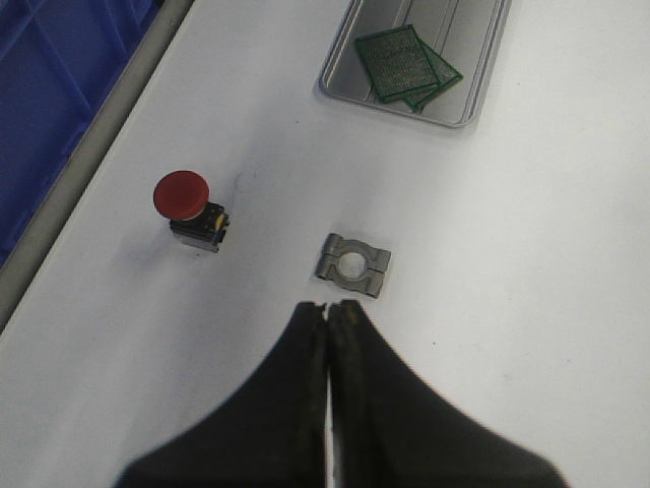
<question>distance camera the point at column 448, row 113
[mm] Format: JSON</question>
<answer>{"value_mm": 454}</answer>
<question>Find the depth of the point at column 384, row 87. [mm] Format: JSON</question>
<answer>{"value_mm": 463}</answer>
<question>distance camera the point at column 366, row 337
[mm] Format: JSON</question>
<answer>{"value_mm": 93}</answer>
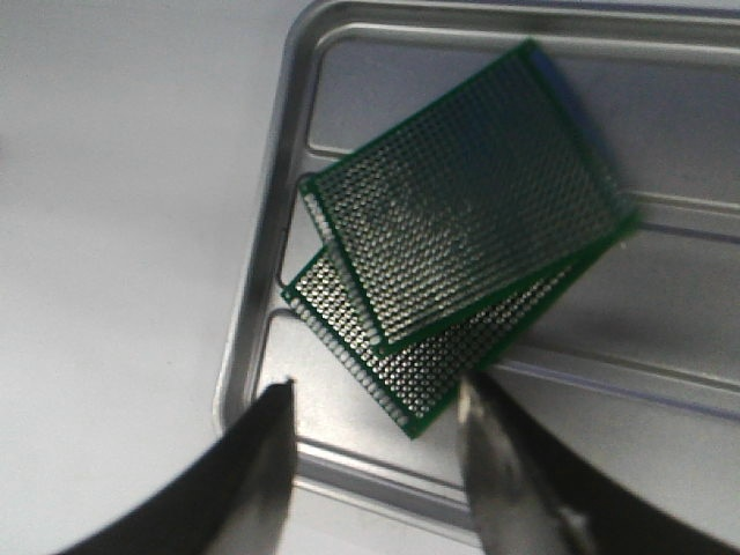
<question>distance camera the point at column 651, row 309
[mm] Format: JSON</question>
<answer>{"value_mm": 147}</answer>
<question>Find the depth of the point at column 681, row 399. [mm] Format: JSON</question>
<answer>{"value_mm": 144}</answer>
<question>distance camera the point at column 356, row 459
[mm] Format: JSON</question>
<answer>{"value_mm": 166}</answer>
